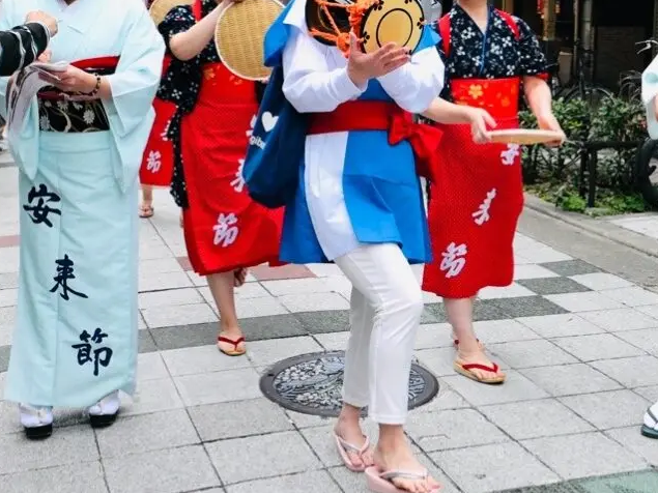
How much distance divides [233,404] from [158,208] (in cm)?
453

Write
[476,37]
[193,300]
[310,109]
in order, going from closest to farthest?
[310,109]
[476,37]
[193,300]

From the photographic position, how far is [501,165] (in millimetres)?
4504

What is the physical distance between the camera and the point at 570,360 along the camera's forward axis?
4756 mm

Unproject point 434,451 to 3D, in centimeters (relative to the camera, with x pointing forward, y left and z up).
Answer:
(378, -39, -74)

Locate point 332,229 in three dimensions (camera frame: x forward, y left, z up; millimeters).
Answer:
(3217, -11, 55)

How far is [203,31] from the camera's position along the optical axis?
4.48 metres

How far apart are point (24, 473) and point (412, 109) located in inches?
72.6

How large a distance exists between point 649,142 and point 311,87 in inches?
218

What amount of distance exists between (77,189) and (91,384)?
76 centimetres

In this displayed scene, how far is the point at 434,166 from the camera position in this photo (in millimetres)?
3695

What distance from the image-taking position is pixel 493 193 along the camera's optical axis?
14.9 ft

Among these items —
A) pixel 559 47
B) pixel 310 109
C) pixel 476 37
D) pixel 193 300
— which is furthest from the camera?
pixel 559 47

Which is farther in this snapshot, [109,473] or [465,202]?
[465,202]

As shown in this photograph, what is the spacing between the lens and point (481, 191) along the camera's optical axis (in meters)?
4.55

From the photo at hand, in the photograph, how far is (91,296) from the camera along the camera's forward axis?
3929mm

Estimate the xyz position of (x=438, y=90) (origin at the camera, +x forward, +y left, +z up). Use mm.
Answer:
(3171, -344, 489)

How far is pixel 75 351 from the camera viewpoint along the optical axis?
3.95 meters

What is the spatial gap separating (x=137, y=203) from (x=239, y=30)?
3.31ft

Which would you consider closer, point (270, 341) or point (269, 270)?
point (270, 341)

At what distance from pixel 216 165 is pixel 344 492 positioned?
201 cm

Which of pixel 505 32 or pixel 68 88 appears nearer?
pixel 68 88

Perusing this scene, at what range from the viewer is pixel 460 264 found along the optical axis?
4564mm
